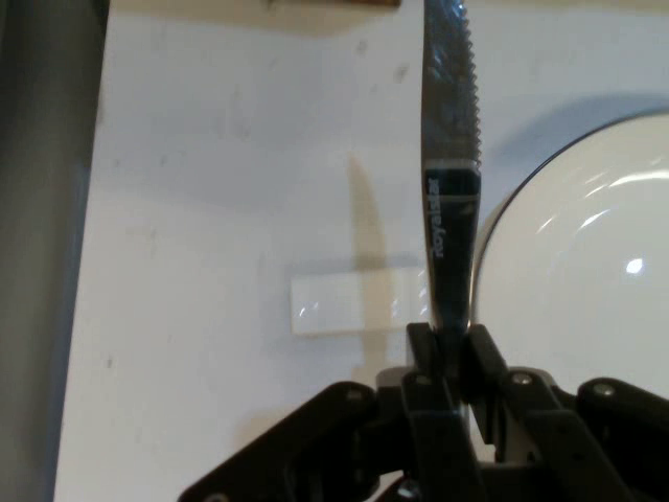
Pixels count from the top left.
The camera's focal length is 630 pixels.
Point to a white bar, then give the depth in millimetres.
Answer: (350, 303), 338 mm
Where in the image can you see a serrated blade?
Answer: (448, 116)
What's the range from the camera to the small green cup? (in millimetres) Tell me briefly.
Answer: No small green cup in view, so I can't say.
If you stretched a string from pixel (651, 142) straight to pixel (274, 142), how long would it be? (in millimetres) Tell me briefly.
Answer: approx 199 mm
